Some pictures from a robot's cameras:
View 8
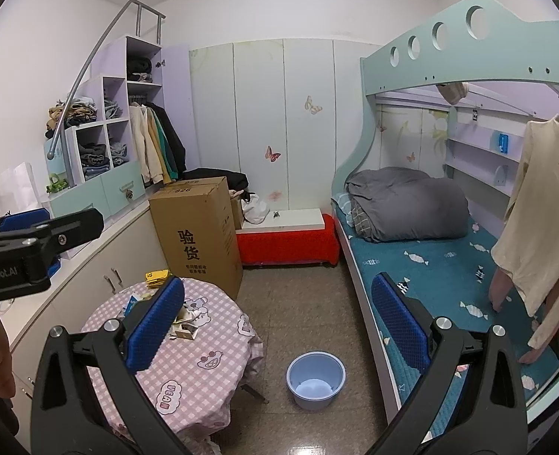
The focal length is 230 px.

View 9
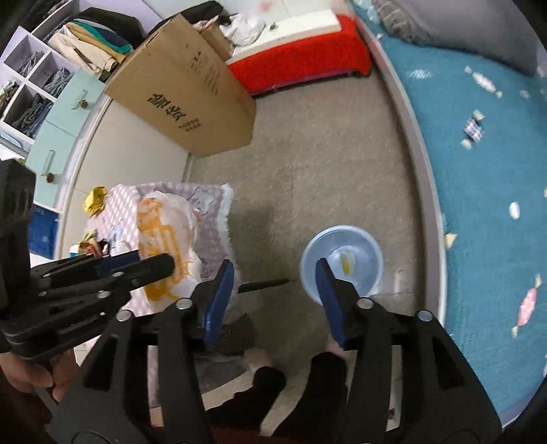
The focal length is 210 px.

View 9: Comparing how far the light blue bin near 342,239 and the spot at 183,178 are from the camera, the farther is the spot at 183,178.
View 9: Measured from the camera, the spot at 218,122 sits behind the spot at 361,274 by 0.30 m.
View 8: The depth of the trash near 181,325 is 0.55 m.
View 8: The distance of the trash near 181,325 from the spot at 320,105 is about 1.72 m.
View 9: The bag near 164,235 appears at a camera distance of 0.14 m.
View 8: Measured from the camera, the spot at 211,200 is 1.25 m away.
